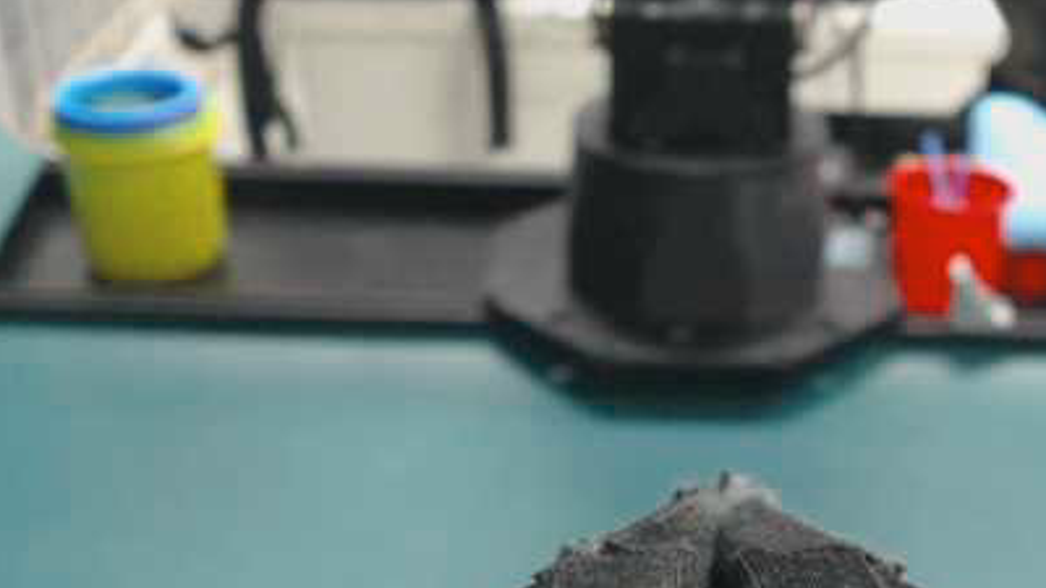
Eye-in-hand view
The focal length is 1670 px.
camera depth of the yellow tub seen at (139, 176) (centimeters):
87.9
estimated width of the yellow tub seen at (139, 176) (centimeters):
8.1
